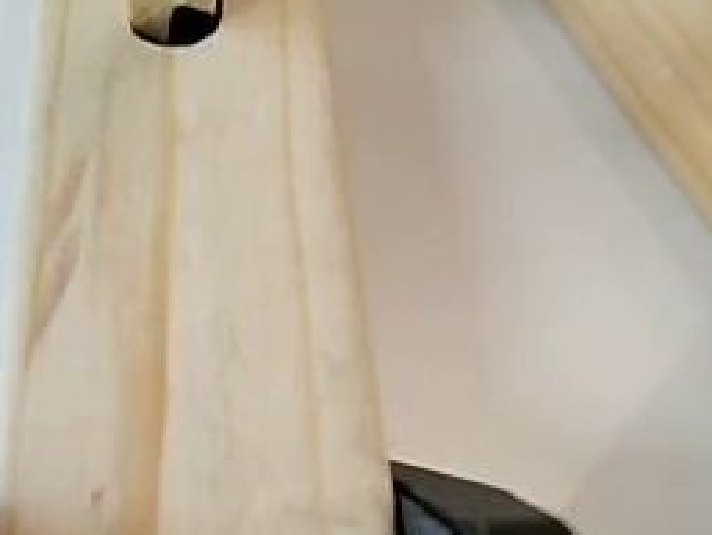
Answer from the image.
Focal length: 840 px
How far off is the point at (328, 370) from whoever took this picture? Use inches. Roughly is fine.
3 in
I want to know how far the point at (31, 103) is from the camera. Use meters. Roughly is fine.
0.11 m
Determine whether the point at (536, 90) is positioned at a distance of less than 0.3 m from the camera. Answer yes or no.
yes
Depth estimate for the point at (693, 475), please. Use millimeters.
109 mm
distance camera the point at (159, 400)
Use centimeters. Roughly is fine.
8 cm
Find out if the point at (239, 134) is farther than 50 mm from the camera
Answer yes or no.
yes
